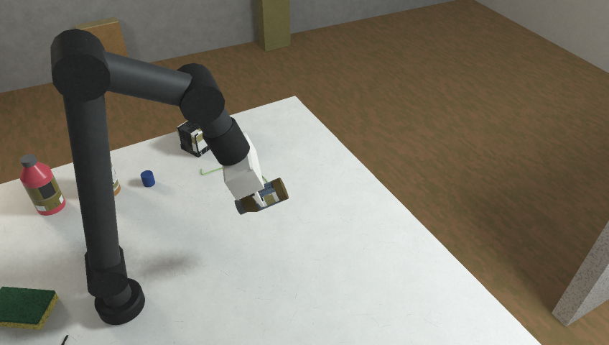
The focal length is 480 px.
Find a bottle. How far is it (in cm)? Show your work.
Location: (267, 197)
Edge pixels: (236, 208), (284, 187)
Apparent span = sqrt((284 - 236)**2 + (208 - 187)**2) = 52 px
Physical span ~ 9.8 cm
Depth = focal length * physical span / apparent span = 480 * 9.8 / 52 = 90.5 cm
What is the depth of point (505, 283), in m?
1.99
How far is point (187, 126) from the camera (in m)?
1.25
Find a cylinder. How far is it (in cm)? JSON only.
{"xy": [147, 178], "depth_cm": 116.1}
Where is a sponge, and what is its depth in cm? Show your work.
Location: (26, 307)
Edge pixels: (26, 327), (29, 289)
Apparent span = sqrt((29 - 26)**2 + (327 - 289)**2) = 38 px
Physical span ~ 7.6 cm
Depth = focal length * physical span / apparent span = 480 * 7.6 / 38 = 96.0 cm
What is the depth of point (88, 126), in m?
0.64
